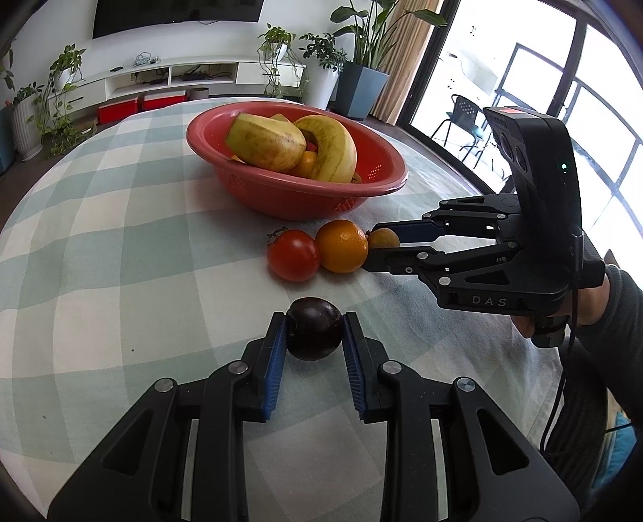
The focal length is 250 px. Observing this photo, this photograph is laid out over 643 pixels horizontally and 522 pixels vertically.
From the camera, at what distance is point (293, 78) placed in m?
1.551

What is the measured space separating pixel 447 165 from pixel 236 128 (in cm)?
241.8

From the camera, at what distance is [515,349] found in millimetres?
164

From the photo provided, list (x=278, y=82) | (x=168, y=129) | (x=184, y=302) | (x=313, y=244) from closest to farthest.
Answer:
(x=184, y=302)
(x=313, y=244)
(x=168, y=129)
(x=278, y=82)

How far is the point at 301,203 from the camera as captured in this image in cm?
16.9

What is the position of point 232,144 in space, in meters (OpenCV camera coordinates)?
(-0.046, -0.064, 0.125)

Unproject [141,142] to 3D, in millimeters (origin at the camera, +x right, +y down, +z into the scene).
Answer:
(-219, -147, 235)

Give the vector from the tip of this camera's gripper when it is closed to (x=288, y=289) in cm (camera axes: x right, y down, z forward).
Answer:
(-1.6, -1.5, 2.7)

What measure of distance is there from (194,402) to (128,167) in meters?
0.254

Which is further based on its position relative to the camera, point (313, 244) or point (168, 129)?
point (168, 129)

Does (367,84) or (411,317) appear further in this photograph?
(367,84)

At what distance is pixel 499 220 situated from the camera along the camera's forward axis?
0.142m

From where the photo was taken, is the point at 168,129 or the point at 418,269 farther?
the point at 168,129

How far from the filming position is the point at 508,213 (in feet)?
0.468

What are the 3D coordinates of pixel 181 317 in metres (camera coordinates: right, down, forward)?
(-0.076, 0.034, 0.126)

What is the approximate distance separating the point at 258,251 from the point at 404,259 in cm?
10.1

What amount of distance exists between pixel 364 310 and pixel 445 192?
273mm

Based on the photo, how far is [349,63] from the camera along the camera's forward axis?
167.1 cm

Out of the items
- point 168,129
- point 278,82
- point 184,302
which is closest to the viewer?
point 184,302

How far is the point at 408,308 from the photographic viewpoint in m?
0.170

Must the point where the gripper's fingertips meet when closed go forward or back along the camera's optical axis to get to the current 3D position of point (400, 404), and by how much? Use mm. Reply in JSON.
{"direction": "back", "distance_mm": 72}

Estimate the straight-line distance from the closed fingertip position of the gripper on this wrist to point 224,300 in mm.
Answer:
55

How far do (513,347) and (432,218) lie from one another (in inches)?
5.82

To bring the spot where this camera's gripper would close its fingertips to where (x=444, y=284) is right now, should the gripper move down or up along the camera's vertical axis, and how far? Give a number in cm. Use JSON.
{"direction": "up", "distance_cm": 2.0}

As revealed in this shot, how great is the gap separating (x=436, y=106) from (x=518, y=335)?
9.690ft

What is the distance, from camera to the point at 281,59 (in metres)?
1.409

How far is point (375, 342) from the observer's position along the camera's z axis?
94mm
